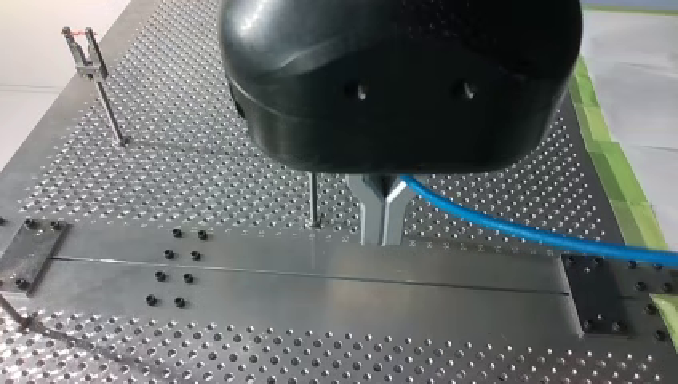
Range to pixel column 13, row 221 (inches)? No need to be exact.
23 inches
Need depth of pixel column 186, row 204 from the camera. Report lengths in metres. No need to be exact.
0.61 metres
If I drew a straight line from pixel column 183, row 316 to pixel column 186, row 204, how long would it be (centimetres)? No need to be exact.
16 centimetres
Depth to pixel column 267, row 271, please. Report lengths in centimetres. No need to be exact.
54 centimetres
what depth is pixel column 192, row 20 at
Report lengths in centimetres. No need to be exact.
92 centimetres
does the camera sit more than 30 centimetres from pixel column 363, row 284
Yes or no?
yes
